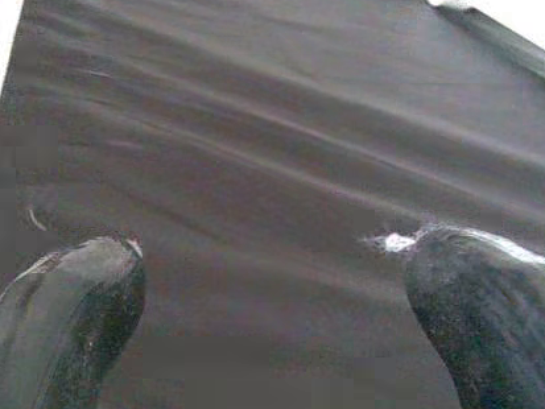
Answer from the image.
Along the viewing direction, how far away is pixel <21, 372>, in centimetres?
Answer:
5.9 cm
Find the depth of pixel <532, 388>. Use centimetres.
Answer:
6.7 cm
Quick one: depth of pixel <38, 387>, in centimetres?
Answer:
5.8 cm
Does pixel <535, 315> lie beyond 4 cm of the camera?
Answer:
Yes
